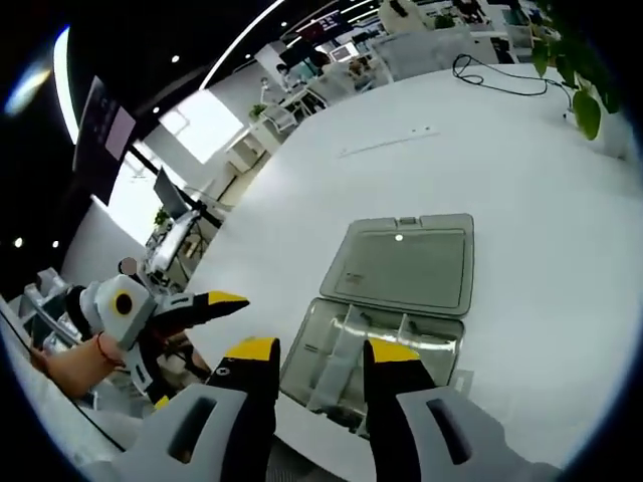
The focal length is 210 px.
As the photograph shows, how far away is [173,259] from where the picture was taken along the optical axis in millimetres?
637

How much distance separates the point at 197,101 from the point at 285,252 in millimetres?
5791

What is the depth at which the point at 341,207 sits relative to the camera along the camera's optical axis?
382 mm

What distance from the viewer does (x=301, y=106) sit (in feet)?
9.86

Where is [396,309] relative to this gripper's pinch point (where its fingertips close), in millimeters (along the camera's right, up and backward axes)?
(62, 4, -51)

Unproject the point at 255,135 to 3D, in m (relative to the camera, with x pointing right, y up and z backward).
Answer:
(-1.254, 2.091, -3.492)

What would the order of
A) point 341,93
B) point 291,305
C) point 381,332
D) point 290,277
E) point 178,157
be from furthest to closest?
point 178,157
point 341,93
point 290,277
point 291,305
point 381,332

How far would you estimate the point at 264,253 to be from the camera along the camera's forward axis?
44.3 centimetres

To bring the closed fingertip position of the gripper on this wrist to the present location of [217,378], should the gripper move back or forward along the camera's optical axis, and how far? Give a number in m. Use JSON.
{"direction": "back", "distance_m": 0.070}

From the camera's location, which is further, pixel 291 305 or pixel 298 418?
pixel 291 305

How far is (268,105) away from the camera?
3.23m

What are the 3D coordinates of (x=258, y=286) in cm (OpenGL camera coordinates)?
(-12.1, -7.8, -38.8)

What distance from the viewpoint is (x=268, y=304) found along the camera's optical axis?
34.2 cm

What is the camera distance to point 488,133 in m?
0.26

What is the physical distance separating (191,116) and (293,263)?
5.56m

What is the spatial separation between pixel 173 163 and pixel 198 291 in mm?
4732

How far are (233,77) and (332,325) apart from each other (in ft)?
21.91

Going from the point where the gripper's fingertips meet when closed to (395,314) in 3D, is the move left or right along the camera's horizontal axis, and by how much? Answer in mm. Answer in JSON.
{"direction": "right", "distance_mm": 63}

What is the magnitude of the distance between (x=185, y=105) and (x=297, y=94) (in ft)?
10.44

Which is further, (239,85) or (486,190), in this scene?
(239,85)

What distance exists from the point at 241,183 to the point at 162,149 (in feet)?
7.21

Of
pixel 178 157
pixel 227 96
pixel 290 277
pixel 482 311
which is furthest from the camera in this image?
pixel 227 96

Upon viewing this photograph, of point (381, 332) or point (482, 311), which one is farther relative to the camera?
point (381, 332)

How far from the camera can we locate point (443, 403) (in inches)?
1.89

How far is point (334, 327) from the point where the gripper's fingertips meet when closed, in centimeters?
12.5

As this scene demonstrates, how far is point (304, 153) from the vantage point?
681mm

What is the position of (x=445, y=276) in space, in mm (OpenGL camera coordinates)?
(119, -30, -180)
